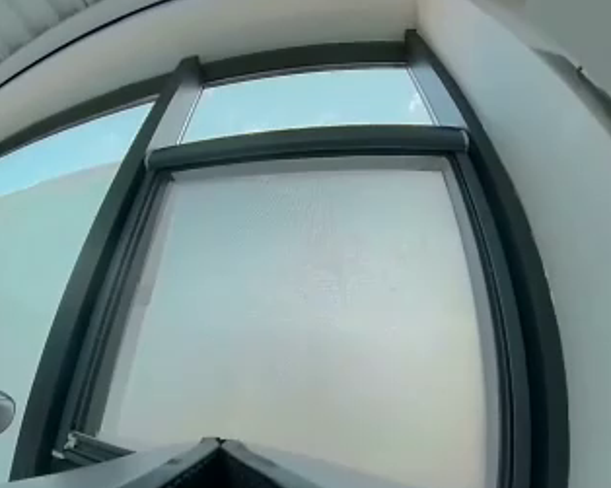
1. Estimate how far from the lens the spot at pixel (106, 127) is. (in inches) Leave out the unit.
45.8
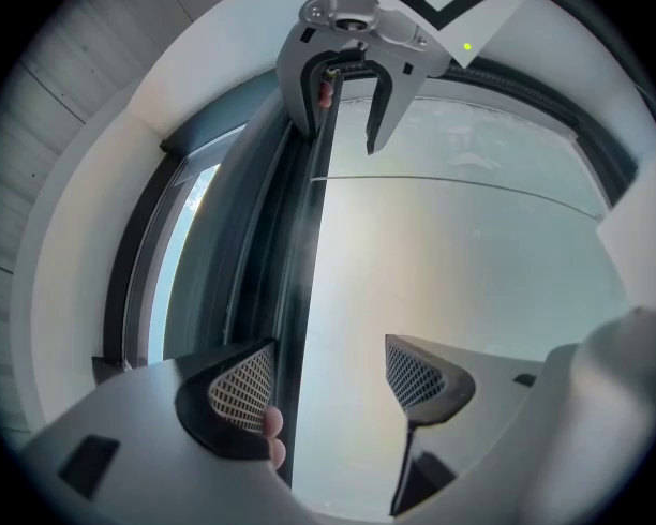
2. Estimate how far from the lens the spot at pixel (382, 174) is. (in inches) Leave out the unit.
8.0
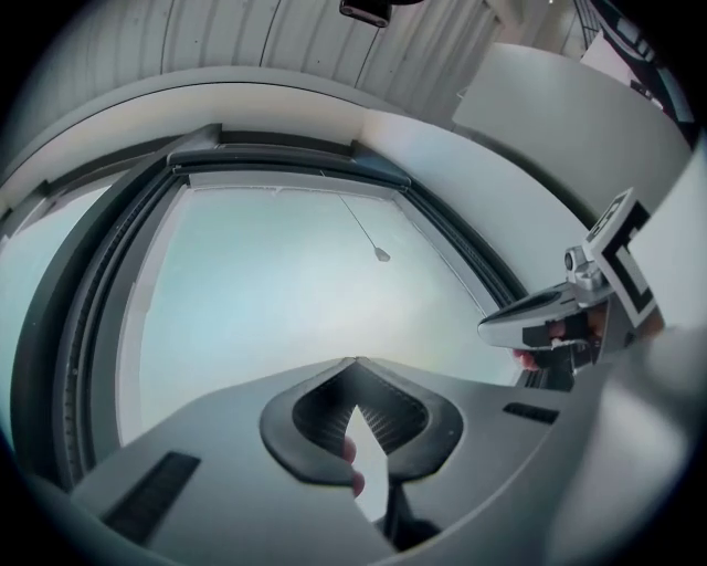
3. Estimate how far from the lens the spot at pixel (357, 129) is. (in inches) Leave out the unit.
37.9
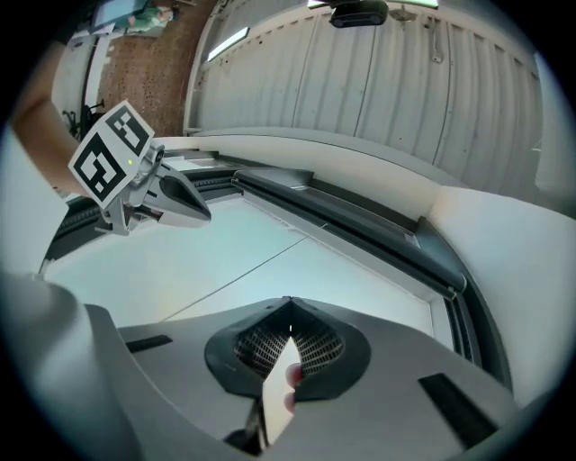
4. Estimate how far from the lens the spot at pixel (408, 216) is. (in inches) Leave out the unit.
31.0
